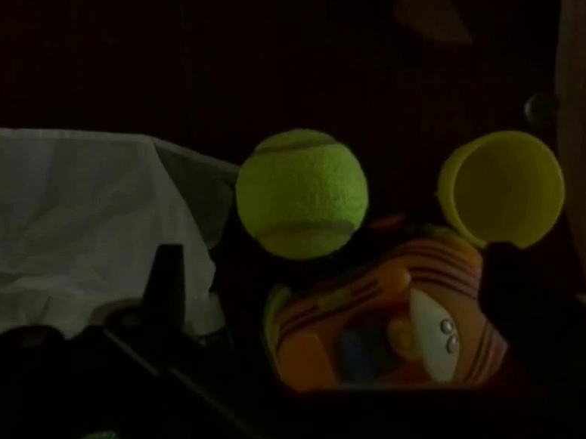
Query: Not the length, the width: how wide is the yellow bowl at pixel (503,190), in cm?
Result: Something like 5.9 cm.
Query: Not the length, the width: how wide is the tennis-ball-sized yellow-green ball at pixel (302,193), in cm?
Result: Something like 6.1 cm.
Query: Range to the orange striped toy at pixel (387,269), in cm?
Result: Looks like 26.5 cm.
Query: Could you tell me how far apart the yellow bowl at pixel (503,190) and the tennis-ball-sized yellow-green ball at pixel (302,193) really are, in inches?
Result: About 4.6 in, straight-line.
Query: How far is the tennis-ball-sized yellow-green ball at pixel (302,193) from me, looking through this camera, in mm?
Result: Around 251 mm.
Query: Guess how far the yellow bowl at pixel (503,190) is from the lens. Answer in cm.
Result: Close to 28.9 cm.
